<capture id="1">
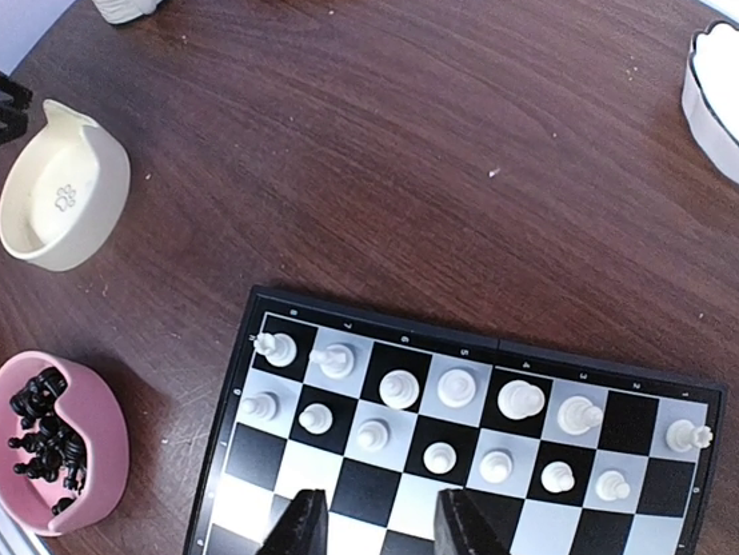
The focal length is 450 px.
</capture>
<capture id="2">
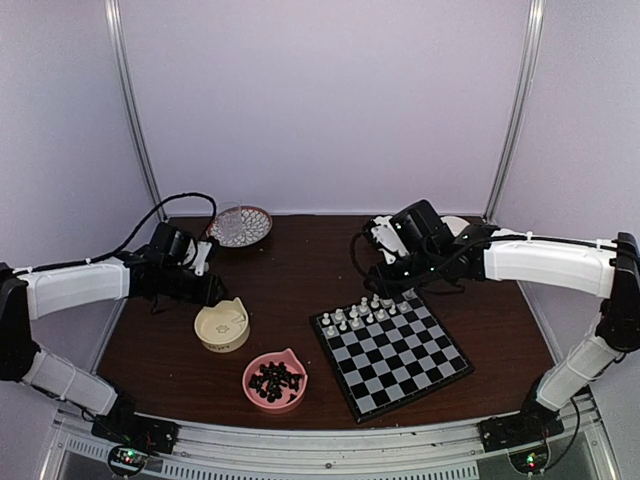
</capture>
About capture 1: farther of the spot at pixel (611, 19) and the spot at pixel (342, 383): the spot at pixel (611, 19)
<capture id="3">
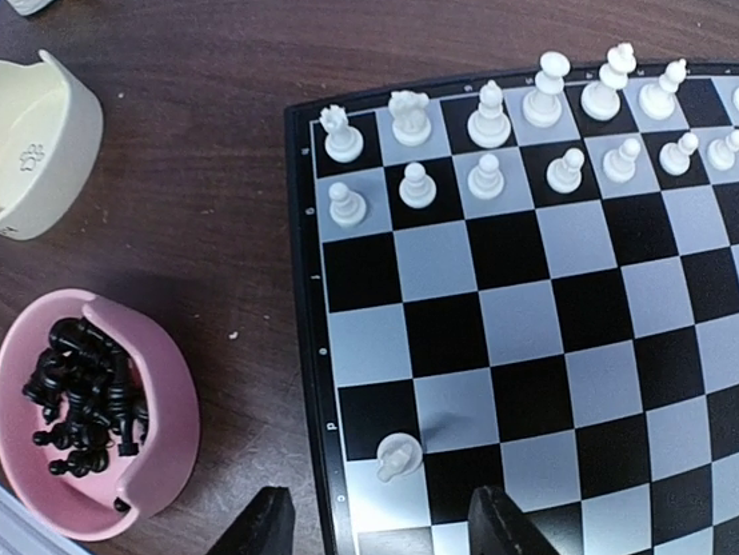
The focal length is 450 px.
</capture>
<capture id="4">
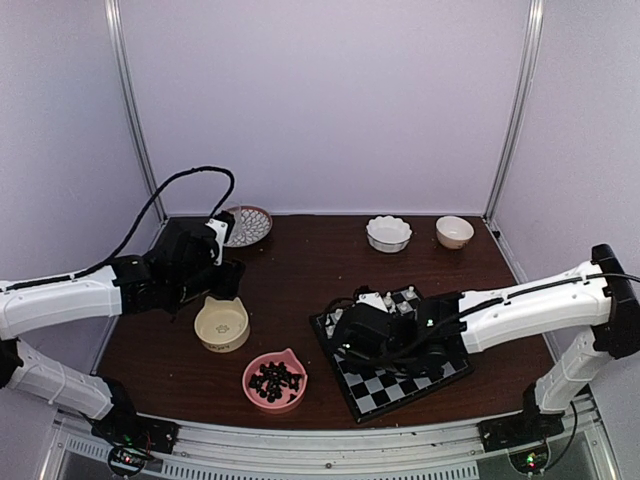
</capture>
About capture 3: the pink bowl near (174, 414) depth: 183 millimetres
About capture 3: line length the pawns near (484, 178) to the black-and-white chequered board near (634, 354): 98 millimetres
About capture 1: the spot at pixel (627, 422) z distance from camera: 201 millimetres
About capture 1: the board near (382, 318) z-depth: 240 millimetres
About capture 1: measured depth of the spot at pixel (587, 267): 243 millimetres
